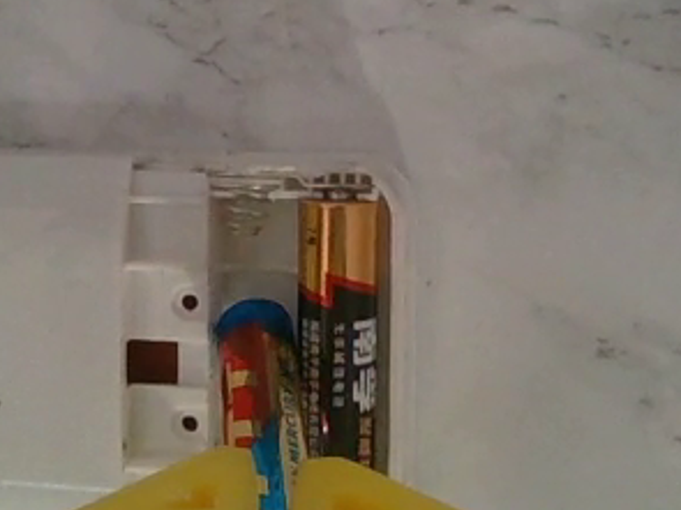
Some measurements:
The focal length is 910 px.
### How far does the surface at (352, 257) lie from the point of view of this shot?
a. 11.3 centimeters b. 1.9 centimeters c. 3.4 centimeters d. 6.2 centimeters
a. 11.3 centimeters

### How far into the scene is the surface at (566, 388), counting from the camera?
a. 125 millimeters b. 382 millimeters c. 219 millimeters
a. 125 millimeters

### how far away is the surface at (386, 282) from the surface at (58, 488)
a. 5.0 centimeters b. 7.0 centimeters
a. 5.0 centimeters

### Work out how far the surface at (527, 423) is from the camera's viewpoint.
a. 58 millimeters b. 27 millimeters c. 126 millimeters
c. 126 millimeters

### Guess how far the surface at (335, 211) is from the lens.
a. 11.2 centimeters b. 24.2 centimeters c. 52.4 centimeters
a. 11.2 centimeters

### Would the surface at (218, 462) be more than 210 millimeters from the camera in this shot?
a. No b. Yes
a. No

